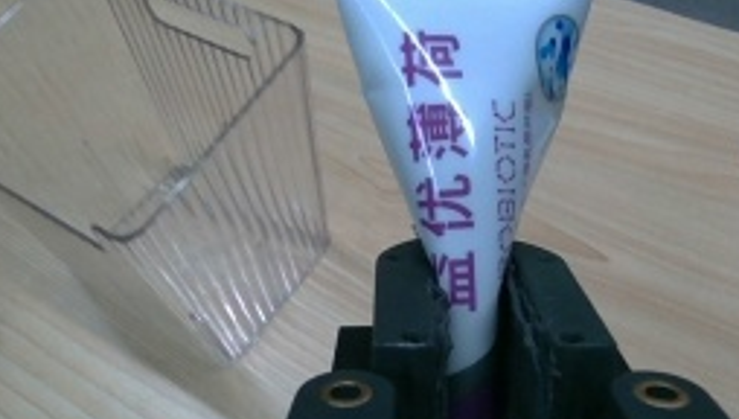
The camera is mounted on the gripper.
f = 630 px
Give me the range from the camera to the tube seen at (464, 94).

About 8.1 centimeters.

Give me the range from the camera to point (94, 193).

About 29.8 centimeters.

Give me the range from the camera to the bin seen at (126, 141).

About 30.3 centimeters.

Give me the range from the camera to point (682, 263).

About 28.0 centimeters.

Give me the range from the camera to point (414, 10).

About 8.1 centimeters.

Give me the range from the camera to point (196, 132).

About 30.5 centimeters.

